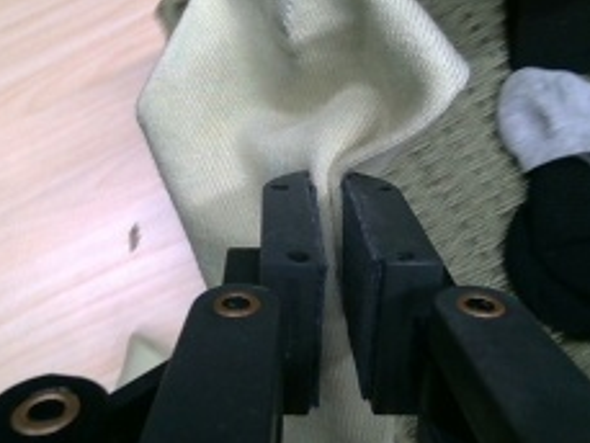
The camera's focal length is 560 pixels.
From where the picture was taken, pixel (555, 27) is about 350 mm away.
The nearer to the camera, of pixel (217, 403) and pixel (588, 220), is pixel (217, 403).
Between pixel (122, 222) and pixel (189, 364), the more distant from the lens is pixel (122, 222).
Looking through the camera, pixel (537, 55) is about 345 mm away.
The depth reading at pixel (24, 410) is 60 mm.
